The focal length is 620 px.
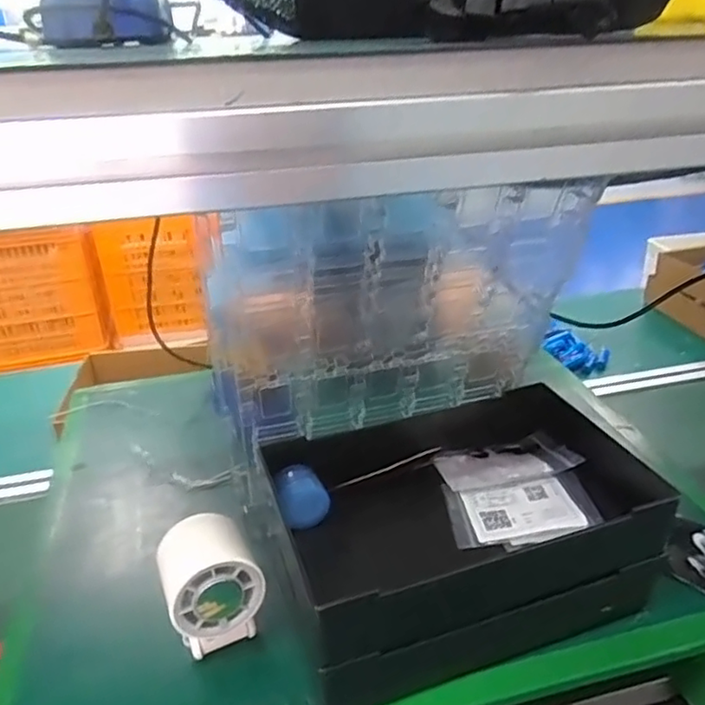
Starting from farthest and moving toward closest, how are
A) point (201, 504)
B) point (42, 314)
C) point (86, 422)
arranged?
point (42, 314) > point (86, 422) > point (201, 504)

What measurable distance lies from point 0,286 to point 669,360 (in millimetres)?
1623

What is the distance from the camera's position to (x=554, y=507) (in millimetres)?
461

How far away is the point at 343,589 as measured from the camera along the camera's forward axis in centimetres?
42.6

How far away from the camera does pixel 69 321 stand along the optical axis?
179.1cm

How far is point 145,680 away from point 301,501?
16.3 centimetres

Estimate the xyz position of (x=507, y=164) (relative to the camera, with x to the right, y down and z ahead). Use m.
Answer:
(0.264, -0.322, 1.054)

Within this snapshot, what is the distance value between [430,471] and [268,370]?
16.4 centimetres

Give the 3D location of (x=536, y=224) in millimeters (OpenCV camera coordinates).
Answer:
(124, -86, 414)

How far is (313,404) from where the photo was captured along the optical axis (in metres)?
0.492

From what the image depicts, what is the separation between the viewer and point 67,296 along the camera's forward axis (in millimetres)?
1755

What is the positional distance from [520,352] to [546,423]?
71mm

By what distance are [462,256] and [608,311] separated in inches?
45.13

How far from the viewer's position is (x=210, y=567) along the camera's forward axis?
0.391 meters

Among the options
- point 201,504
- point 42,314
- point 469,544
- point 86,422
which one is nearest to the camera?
point 469,544

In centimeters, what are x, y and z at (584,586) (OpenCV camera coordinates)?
(16.4, 16.6, 43.7)

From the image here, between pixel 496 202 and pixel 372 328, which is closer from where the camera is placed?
pixel 496 202

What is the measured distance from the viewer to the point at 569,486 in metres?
0.486

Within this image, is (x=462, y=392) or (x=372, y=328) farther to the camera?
(x=462, y=392)

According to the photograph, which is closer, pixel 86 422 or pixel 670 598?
pixel 670 598

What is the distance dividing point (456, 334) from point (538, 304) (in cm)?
6.6

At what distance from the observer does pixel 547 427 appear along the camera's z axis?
532 millimetres

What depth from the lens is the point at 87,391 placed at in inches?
29.23
